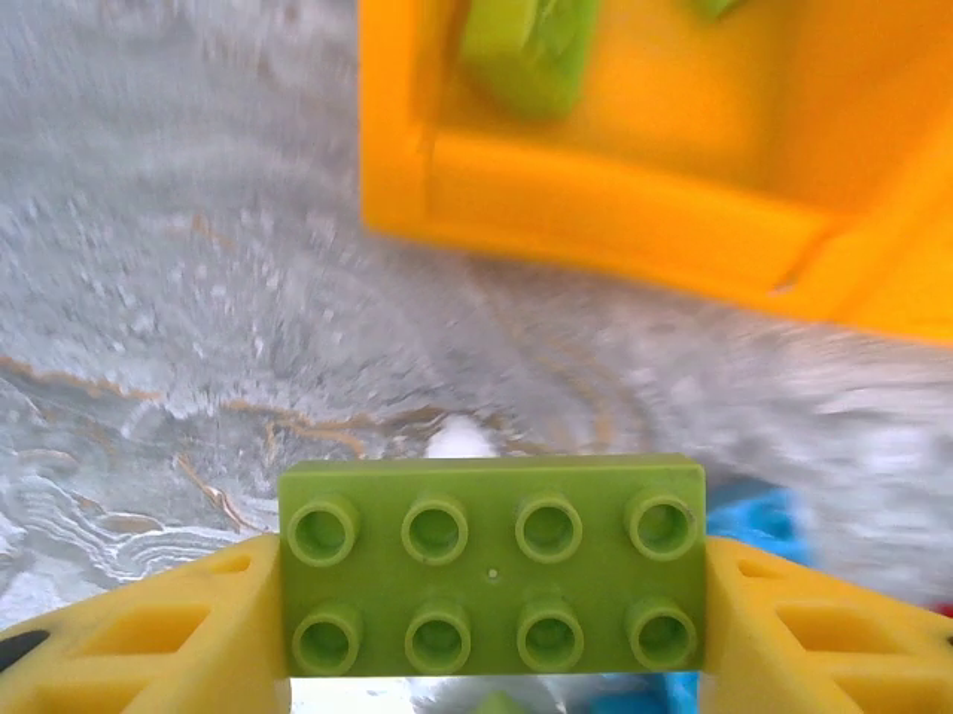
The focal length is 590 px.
Depth estimate for the orange rectangular plastic bin, please.

0.174 m

Depth estimate for the lime green brick located at (x=468, y=565), please.

0.083 m

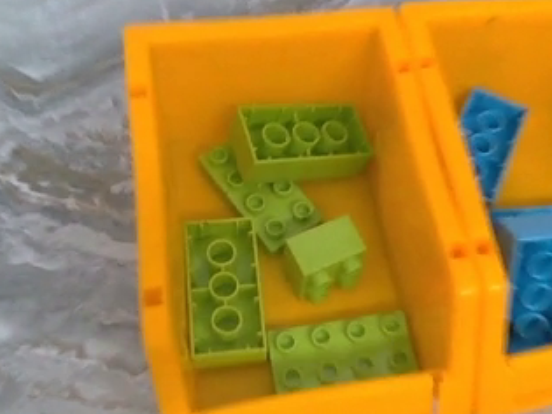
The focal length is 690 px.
Depth estimate for the lime green brick located at (x=326, y=253), please.

0.302 m

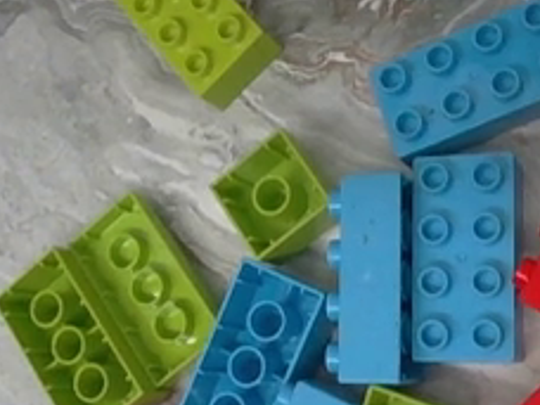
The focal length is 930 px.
Depth estimate for the lime brick located at (x=200, y=31), please.

0.320 m

